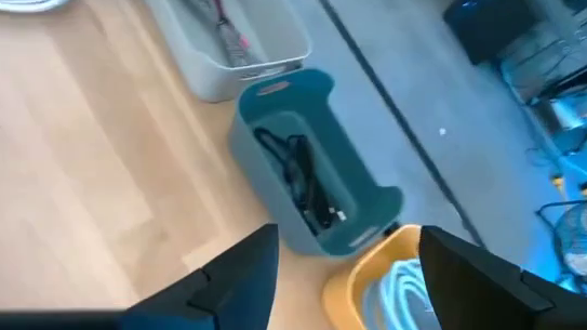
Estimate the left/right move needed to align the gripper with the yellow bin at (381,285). right by 5.0 cm
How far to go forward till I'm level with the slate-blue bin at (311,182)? ~31.1 cm
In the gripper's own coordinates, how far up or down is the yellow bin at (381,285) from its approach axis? down by 16.5 cm
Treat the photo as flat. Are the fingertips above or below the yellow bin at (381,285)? above
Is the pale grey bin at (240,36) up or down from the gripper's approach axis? up
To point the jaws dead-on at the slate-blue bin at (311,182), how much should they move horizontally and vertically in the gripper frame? left by 2.1 cm; down by 10.0 cm
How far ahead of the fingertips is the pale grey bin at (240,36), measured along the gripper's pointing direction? ~39.9 cm
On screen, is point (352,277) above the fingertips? no
